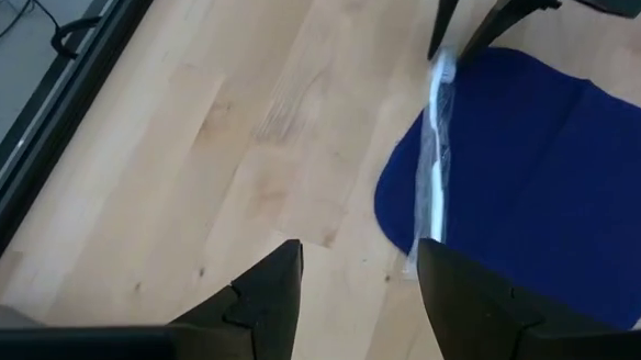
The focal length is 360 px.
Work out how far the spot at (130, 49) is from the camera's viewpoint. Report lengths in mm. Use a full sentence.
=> The range from the camera to the spot at (130, 49) is 342 mm.
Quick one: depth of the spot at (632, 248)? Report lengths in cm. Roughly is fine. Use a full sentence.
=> The camera sees the spot at (632, 248) at a depth of 23 cm.
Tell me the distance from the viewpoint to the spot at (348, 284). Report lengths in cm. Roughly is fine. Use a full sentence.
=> The spot at (348, 284) has a depth from the camera of 25 cm.
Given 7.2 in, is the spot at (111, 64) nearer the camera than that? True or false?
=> false
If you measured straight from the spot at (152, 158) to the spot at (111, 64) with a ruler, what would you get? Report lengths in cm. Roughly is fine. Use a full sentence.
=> The vector from the spot at (152, 158) to the spot at (111, 64) has a length of 11 cm.
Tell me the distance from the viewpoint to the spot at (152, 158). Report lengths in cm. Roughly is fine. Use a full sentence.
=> The depth of the spot at (152, 158) is 30 cm.
